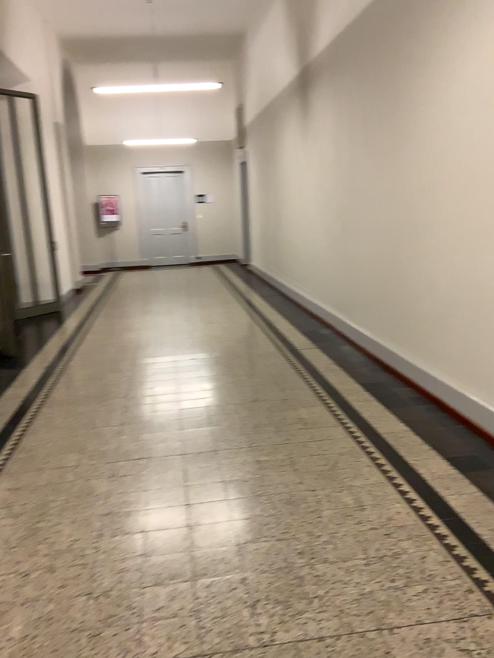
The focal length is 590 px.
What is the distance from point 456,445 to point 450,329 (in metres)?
0.74

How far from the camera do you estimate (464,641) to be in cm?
193

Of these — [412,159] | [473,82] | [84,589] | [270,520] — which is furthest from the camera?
[412,159]

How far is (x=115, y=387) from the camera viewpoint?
15.6 ft

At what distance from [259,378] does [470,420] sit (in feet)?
5.81

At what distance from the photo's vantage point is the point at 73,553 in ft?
8.23

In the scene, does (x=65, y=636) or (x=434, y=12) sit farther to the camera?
(x=434, y=12)

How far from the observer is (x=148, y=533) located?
263 cm

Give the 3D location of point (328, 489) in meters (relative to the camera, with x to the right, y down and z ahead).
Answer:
(0.41, 0.80, 2.97)

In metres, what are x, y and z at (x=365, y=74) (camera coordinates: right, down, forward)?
(0.98, -2.11, 4.84)

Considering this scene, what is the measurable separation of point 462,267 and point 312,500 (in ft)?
5.39

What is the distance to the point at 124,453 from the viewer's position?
350cm

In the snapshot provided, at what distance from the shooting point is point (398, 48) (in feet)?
13.6

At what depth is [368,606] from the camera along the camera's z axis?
2114 mm

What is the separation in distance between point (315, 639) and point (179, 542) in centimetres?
79

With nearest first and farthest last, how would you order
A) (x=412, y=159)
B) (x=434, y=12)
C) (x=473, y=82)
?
(x=473, y=82) → (x=434, y=12) → (x=412, y=159)

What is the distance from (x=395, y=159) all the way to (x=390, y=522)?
8.94 ft

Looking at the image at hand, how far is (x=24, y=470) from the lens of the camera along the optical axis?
11.0ft

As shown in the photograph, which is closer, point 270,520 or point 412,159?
point 270,520

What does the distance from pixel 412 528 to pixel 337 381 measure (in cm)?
208

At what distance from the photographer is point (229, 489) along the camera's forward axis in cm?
300

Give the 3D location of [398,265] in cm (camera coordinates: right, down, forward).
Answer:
(113, -48, 440)

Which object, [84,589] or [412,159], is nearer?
[84,589]
